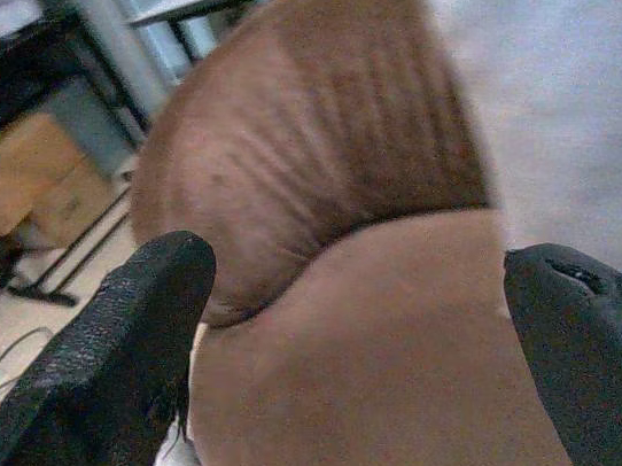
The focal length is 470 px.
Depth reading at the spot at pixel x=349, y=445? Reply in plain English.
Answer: From where the picture was taken, the spot at pixel x=349, y=445 is about 0.49 m away.
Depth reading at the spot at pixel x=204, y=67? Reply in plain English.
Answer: From where the picture was taken, the spot at pixel x=204, y=67 is about 0.67 m away.
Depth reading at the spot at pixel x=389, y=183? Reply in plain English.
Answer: From where the picture was taken, the spot at pixel x=389, y=183 is about 0.70 m away.
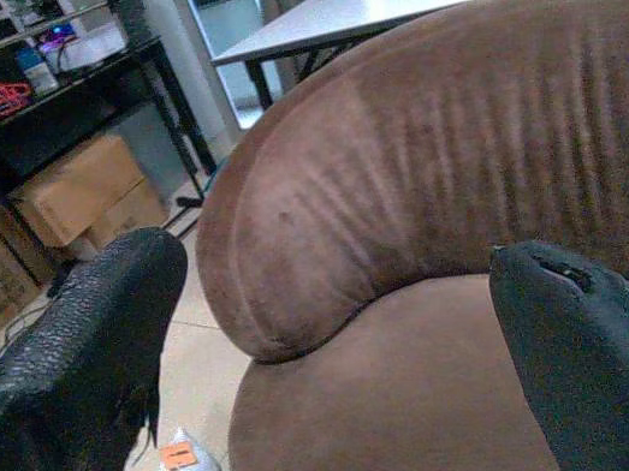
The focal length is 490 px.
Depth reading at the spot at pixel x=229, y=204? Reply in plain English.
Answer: From where the picture was taken, the spot at pixel x=229, y=204 is about 0.68 m away.
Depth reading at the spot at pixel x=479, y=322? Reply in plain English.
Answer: From where the picture was taken, the spot at pixel x=479, y=322 is about 0.67 m away.
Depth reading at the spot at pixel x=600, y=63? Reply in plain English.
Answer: From where the picture was taken, the spot at pixel x=600, y=63 is about 0.60 m away.
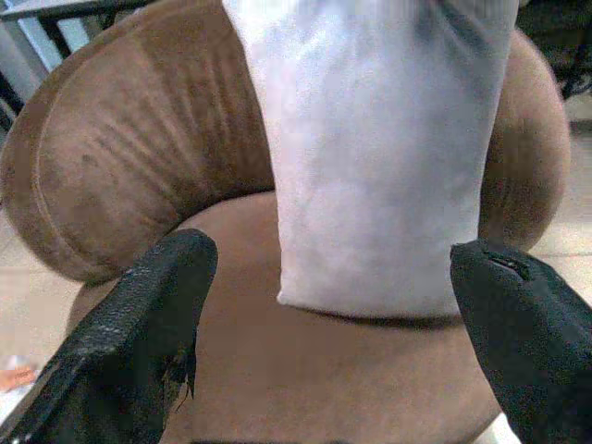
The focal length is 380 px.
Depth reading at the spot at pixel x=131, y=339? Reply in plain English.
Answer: From where the picture was taken, the spot at pixel x=131, y=339 is about 0.06 m away.
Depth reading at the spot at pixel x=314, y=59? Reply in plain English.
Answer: From where the picture was taken, the spot at pixel x=314, y=59 is about 0.34 m away.
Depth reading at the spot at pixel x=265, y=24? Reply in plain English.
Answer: From where the picture was taken, the spot at pixel x=265, y=24 is about 0.35 m away.
